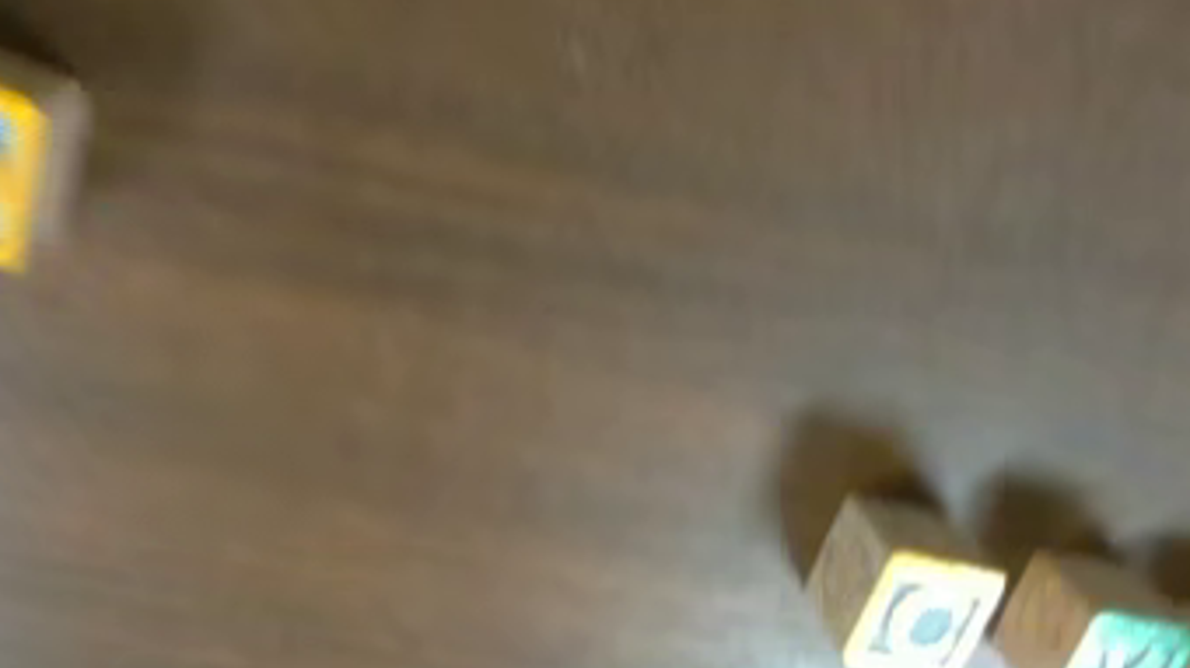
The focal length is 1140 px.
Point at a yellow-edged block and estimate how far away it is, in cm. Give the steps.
Pixel: (901, 585)
Edges: (817, 560), (985, 630)
Size in the image = √((985 − 817)² + (630 − 560)²) = 182 px
Real size ≈ 4.1 cm
Distance from the camera = focal length × real size / size in the image = 1140 × 4.1 / 182 = 25.7 cm
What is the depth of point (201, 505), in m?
0.263
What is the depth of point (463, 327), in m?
0.252
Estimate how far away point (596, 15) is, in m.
0.233
